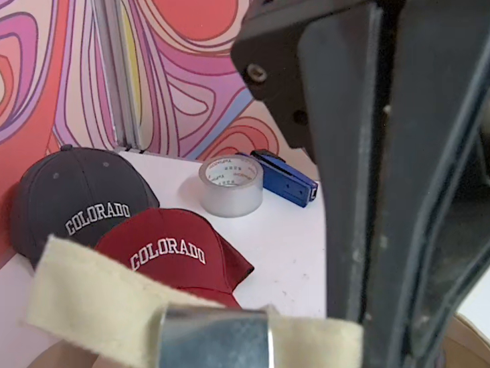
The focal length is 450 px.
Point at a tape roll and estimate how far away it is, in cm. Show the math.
Position in the image: (233, 173)
Endpoints: (203, 190), (262, 182)
Apparent size = √((262 − 203)² + (190 − 182)²) = 60 px
Real size ≈ 8.8 cm
Distance from the camera = focal length × real size / apparent size = 450 × 8.8 / 60 = 66.0 cm
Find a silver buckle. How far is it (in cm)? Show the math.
Position in the image: (215, 360)
Endpoints: (157, 362), (274, 365)
Apparent size = √((274 − 157)² + (365 − 362)²) = 117 px
Real size ≈ 2.2 cm
Distance from the camera = focal length × real size / apparent size = 450 × 2.2 / 117 = 8.5 cm
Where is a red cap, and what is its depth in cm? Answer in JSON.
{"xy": [167, 243], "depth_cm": 46.6}
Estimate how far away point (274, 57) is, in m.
0.127
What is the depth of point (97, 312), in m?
0.089
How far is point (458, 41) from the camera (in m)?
0.090
